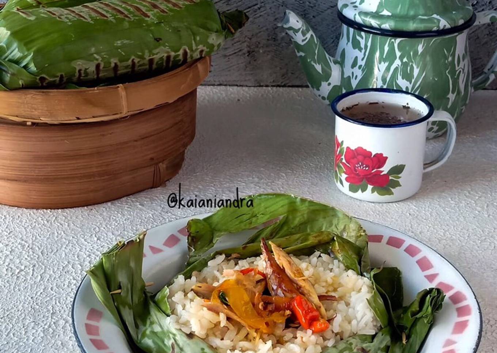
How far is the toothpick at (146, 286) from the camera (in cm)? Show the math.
Opposite edges: (109, 293), (154, 283)
Physical size ≈ 3.5 cm
Size in the image = √((154 − 109)² + (293 − 283)²) = 46 px
Focal length ≈ 650 px
Depth = focal length × physical size / size in the image = 650 × 3.5 / 46 = 49.5 cm
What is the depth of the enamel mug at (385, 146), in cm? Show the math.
Opposite edges: (334, 143), (455, 143)
Physical size ≈ 13.2 cm
Size in the image = 455 − 334 = 121 px
Depth = focal length × physical size / size in the image = 650 × 13.2 / 121 = 70.9 cm
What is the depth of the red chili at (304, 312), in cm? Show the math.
Opposite edges: (292, 298), (313, 322)
Physical size ≈ 2.3 cm
Size in the image = √((313 − 292)² + (322 − 298)²) = 32 px
Depth = focal length × physical size / size in the image = 650 × 2.3 / 32 = 46.7 cm
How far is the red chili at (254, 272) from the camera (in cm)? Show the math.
Opposite edges: (239, 270), (265, 274)
Physical size ≈ 2.1 cm
Size in the image = √((265 − 239)² + (274 − 270)²) = 26 px
Depth = focal length × physical size / size in the image = 650 × 2.1 / 26 = 52.5 cm
